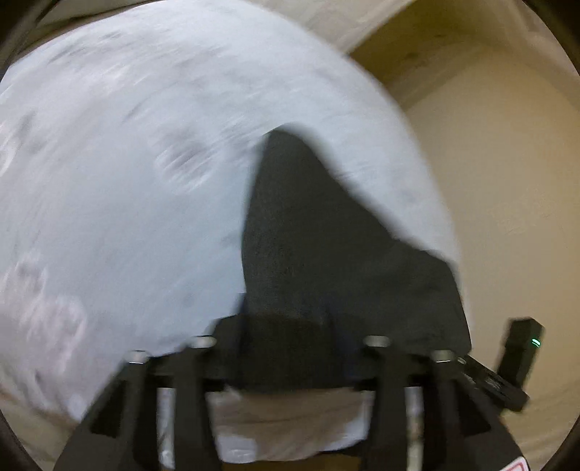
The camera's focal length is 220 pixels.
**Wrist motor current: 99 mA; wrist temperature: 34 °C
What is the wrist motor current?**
It is 99 mA.

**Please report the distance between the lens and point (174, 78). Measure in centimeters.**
Somewhere near 17.8 centimeters.

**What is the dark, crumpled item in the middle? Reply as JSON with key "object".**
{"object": "cloth"}

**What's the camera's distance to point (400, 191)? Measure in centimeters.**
Point (400, 191) sits about 39.0 centimeters away.

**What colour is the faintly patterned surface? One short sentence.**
It is pale grey.

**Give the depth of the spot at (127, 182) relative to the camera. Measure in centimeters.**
Maybe 11.8 centimeters.

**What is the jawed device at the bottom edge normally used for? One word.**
Grasping

